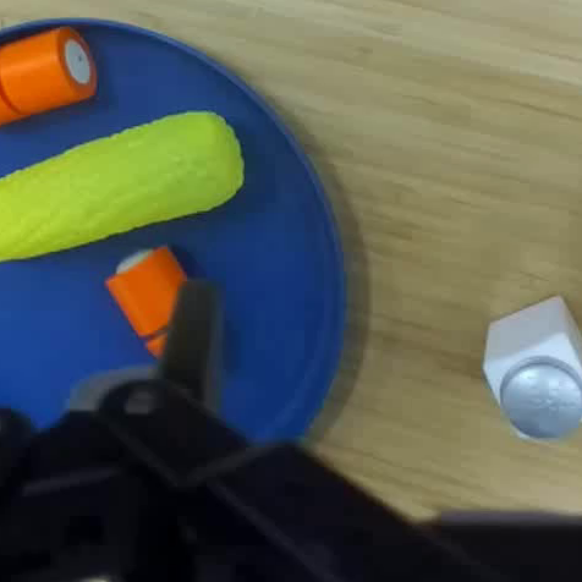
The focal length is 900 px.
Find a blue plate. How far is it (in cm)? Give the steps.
Pixel: (3, 329)
Endpoints: (97, 372), (121, 23)
Size in pixels = sqrt((121 - 97)**2 + (372 - 23)**2) = 350 px
Actual size ~ 17.5 cm
Depth = focal length * actual size / size in pixels = 900 * 17.5 / 350 = 45.0 cm
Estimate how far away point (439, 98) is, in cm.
38.5
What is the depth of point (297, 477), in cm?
9.3
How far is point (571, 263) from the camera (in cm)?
39.1
